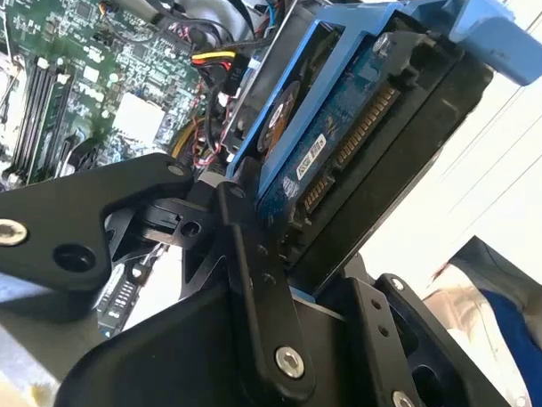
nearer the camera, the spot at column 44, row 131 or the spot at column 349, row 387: spot at column 349, row 387
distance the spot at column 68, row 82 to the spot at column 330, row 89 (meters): 0.344
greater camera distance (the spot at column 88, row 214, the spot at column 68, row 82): spot at column 68, row 82
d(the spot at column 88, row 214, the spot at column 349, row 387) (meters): 0.068
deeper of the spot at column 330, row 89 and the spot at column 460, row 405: spot at column 330, row 89
